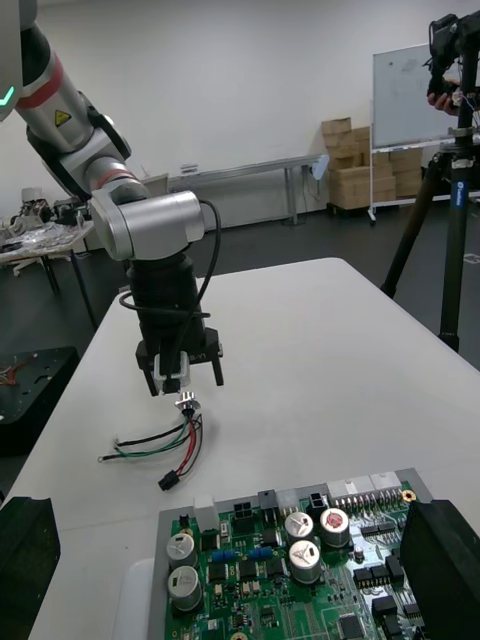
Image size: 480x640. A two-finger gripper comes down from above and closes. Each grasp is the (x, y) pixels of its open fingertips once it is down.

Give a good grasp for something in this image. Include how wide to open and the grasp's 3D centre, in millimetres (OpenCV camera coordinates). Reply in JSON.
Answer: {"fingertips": [[138, 595], [238, 595]], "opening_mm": 60, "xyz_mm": [-27, 159, 226]}

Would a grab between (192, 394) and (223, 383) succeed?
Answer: No

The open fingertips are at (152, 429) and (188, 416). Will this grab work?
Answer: No

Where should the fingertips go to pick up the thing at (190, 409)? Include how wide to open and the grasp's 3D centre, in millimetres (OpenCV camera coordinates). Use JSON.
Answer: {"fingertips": [[171, 416], [206, 405]], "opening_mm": 56, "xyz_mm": [-71, 142, 621]}

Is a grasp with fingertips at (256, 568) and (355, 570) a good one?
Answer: Yes

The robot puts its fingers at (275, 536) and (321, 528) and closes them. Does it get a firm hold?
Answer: No

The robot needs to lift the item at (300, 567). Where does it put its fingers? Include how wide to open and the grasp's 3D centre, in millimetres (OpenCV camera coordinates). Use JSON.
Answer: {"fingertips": [[263, 530], [345, 582]], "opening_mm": 57, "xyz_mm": [41, 142, 237]}

